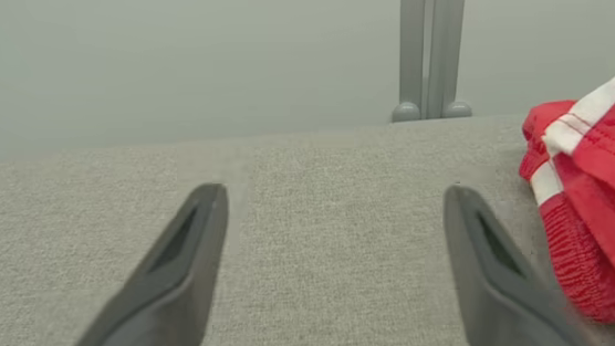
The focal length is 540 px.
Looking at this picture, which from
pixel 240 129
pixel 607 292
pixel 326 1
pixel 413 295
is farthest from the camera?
pixel 240 129

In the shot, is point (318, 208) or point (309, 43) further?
point (309, 43)

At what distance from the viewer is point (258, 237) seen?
0.999 ft

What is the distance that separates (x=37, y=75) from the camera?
2.319 feet

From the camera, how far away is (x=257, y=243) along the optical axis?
0.299 meters

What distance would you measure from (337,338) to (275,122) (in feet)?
1.799

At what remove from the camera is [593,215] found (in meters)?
0.217

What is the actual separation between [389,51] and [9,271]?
550 millimetres

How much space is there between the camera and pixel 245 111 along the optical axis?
754mm

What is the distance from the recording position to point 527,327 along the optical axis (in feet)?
0.247

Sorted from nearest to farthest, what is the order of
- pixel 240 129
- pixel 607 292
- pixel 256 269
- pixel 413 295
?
1. pixel 607 292
2. pixel 413 295
3. pixel 256 269
4. pixel 240 129

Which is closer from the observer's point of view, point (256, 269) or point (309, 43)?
point (256, 269)

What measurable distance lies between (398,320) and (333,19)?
523 millimetres

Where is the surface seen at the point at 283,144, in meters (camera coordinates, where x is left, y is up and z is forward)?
(0.018, 0.022, 0.408)

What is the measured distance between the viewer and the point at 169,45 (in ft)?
2.294

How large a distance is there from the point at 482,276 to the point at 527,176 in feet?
0.851

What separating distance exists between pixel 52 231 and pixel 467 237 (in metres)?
0.300

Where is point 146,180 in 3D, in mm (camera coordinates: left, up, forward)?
(110, -5, 373)

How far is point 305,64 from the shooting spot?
0.725 meters

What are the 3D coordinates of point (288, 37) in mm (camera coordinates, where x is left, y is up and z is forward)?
(25, 177, 704)

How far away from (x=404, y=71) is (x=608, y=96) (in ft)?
1.701

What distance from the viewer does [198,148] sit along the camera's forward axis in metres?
0.410

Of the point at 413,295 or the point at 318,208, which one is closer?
the point at 413,295
